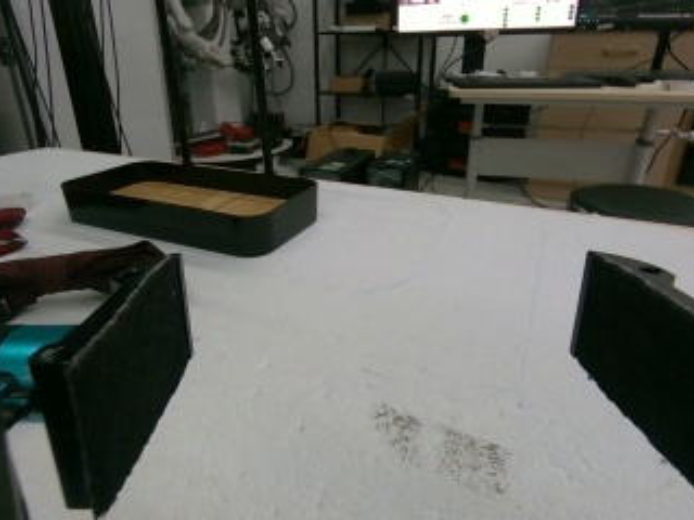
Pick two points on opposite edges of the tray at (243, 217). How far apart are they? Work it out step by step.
Actual span ~ 20.0 cm
Edge pixels: (63, 190), (312, 223)
Span in the image = sqrt((312 - 63)**2 + (223 - 190)**2) = 251 px
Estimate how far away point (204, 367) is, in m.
0.22
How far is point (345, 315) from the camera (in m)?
0.26
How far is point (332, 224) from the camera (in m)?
0.38
